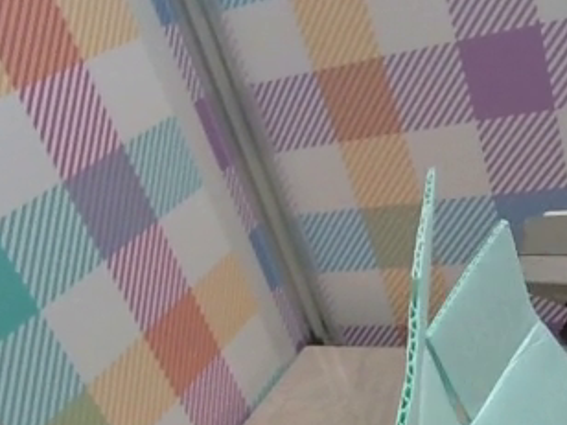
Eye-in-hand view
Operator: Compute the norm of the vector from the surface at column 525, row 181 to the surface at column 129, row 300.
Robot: I'd say 444 mm.
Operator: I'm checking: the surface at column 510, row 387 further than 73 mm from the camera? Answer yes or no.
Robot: Yes
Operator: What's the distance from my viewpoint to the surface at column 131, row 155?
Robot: The depth is 798 mm.
